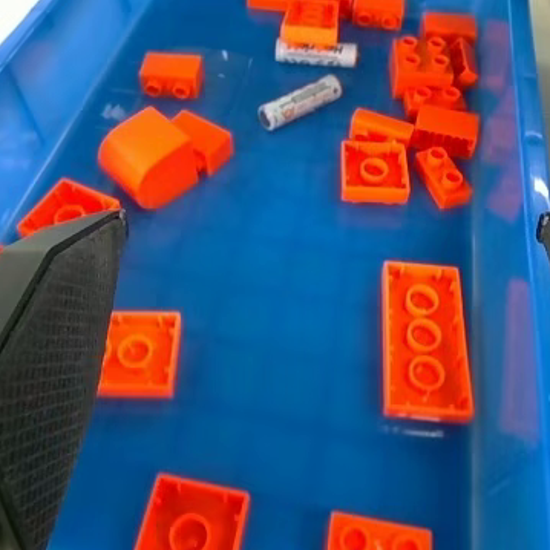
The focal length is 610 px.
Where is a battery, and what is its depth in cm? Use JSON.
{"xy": [276, 114], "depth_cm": 29.3}
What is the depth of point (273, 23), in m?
0.356
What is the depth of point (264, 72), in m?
0.328
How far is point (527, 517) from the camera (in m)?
0.152
